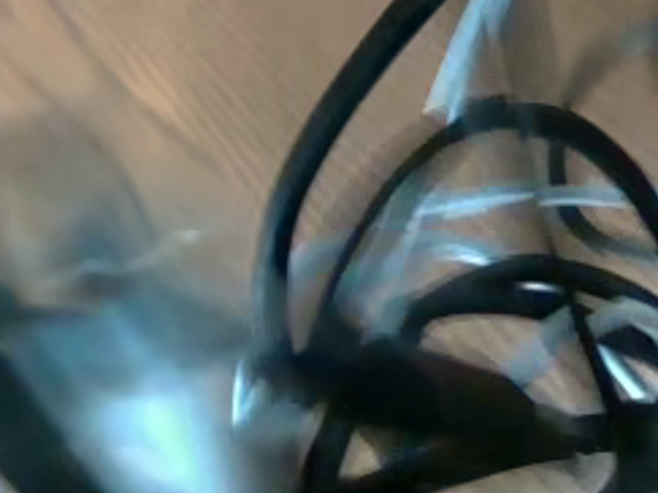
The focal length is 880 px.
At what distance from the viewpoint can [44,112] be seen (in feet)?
1.929

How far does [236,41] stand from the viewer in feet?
1.263

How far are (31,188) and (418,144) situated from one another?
0.396m

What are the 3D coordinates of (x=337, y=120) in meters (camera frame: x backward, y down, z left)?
(-0.321, -0.046, -0.004)

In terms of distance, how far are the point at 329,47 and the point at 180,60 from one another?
4.91 inches

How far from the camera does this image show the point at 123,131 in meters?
0.488

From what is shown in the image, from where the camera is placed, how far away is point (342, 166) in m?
0.320

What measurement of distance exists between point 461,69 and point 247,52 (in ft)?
0.438

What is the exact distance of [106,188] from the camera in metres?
0.509

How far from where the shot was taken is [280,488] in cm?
8.4

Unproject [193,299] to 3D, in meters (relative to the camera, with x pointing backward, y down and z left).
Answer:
(-0.421, 0.024, 0.061)

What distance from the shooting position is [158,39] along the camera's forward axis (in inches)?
17.65

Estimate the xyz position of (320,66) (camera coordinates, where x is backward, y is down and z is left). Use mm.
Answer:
(-333, -68, 2)

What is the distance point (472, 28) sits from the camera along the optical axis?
266mm

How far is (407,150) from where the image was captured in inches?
11.47
